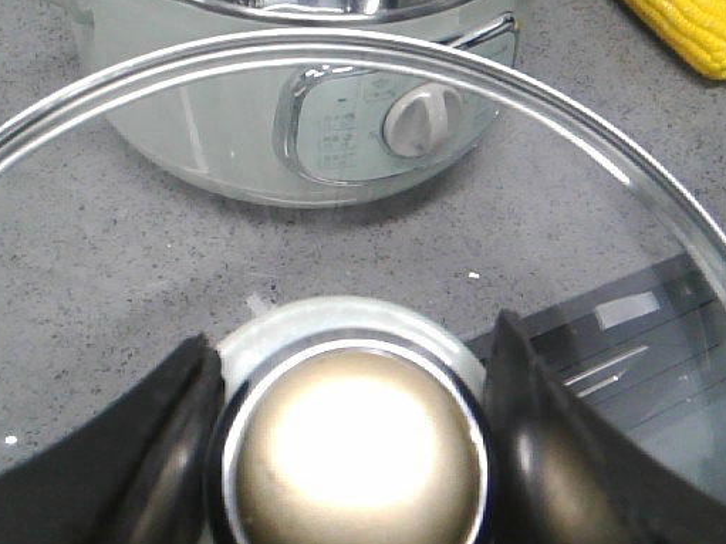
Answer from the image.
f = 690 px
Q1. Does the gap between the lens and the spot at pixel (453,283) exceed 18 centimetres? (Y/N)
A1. Y

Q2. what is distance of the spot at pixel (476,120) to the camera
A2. 33.5 centimetres

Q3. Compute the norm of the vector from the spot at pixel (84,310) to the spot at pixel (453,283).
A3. 18.4 centimetres

